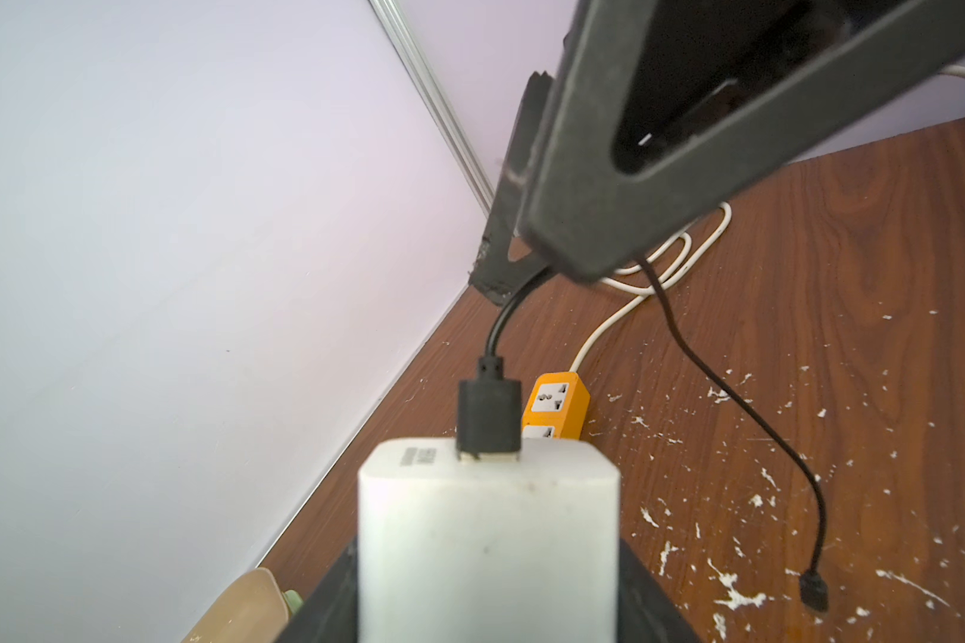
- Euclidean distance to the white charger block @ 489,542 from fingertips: 3 cm.
